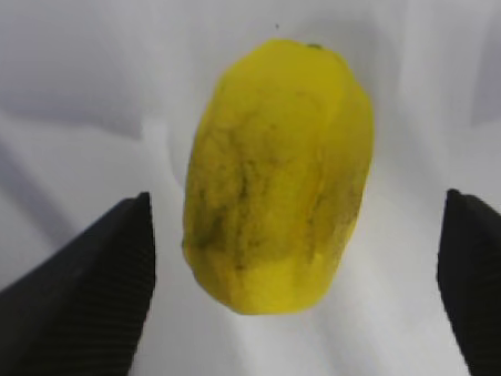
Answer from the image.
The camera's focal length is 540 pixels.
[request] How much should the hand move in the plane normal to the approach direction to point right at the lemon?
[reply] Left by 3 millimeters, up by 15 millimeters.
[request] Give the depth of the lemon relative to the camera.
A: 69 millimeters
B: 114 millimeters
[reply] B
